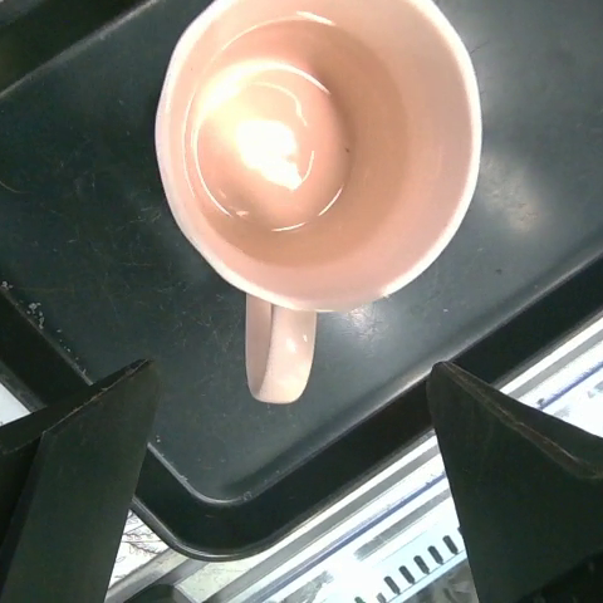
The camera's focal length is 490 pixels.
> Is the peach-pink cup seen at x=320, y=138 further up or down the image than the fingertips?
The peach-pink cup seen at x=320, y=138 is further up in the image.
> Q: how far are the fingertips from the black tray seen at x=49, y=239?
I estimate 12.1 cm.
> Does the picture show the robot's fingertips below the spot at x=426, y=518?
No.
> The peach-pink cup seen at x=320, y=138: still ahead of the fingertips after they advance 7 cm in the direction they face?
Yes
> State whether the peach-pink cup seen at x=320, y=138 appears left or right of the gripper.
Going by the photo, right.
